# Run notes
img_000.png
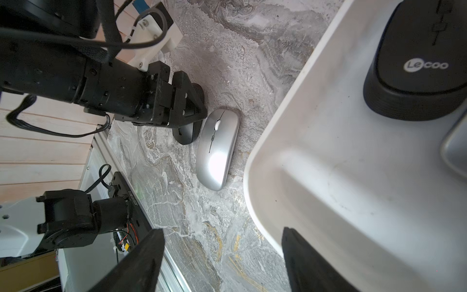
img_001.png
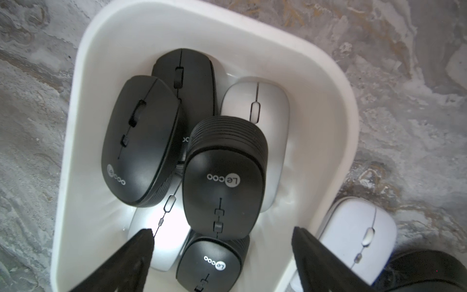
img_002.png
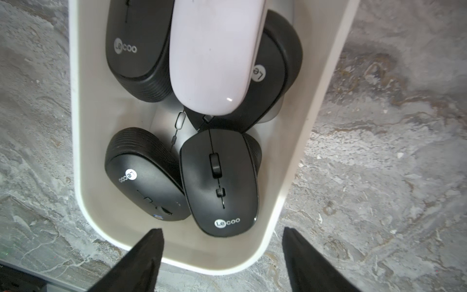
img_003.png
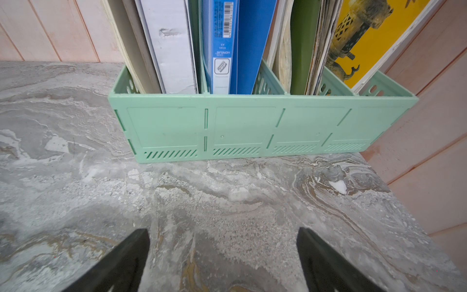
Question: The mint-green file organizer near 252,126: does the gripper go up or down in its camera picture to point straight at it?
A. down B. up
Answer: B. up

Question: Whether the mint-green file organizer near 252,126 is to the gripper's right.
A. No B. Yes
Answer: B. Yes

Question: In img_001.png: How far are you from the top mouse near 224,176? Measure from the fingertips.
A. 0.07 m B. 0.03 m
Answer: B. 0.03 m

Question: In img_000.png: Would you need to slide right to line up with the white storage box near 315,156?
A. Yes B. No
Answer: A. Yes

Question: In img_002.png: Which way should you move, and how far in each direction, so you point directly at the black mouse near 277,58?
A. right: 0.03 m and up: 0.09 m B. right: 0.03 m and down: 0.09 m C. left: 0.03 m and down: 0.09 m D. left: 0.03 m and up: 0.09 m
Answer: A. right: 0.03 m and up: 0.09 m

